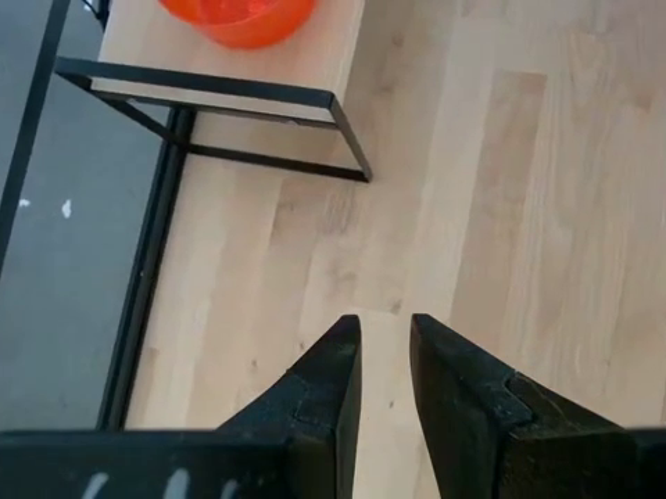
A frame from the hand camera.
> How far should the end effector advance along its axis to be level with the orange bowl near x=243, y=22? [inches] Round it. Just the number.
9
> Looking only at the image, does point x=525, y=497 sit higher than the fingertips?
no
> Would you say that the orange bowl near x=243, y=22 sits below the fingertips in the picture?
no
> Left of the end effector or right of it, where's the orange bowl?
left
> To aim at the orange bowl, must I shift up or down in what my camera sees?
up
